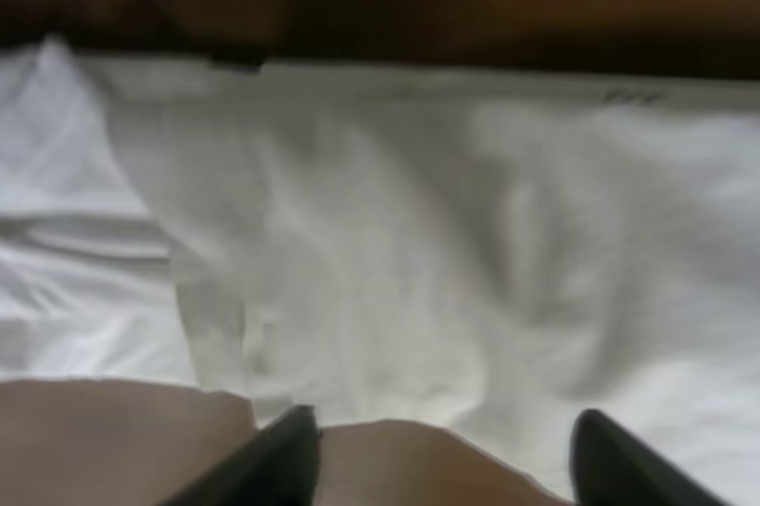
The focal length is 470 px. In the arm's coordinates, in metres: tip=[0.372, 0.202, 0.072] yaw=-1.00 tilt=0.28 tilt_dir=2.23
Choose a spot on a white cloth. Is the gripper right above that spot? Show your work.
White cloth: at (492, 252)
Spot straight below the gripper: (504, 272)
Error right in the image ≈ -0.004 m
Error up in the image ≈ 0.006 m
Image right, in the arm's axes = (cos(yaw), sin(yaw)) = (cos(-1.00), sin(-1.00)) = (0.540, -0.841)
Image up, in the arm's axes = (-sin(yaw), cos(yaw)) = (0.841, 0.540)
Move = error right · image right + error up · image up = -0.004 · (0.540, -0.841) + 0.006 · (0.841, 0.540) = (0.003, 0.007) m
Goal = tip + move = (0.372, 0.202) + (0.003, 0.007) = (0.375, 0.209) m
Length of the move = √(0.003² + 0.007²) = 0.008 m
Lined up (within 0.02 m)? 0.008 < 0.02, so yes
